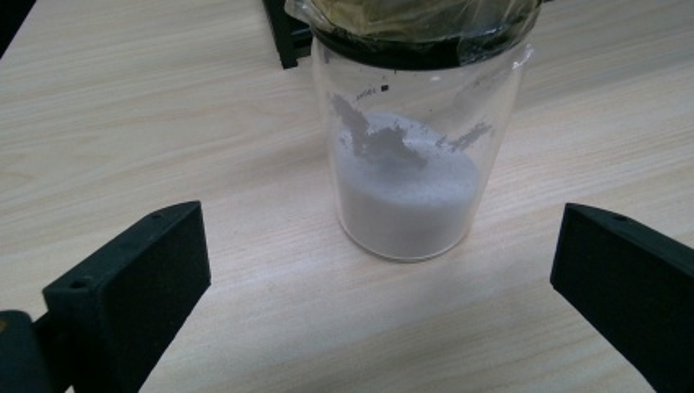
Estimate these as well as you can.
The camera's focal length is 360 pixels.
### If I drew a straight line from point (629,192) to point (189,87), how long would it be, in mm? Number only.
333

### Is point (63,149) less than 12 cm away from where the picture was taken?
no

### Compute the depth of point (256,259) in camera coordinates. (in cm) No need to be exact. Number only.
21

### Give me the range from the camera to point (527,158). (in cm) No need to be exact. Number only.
24

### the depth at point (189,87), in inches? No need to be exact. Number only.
12

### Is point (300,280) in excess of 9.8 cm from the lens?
yes

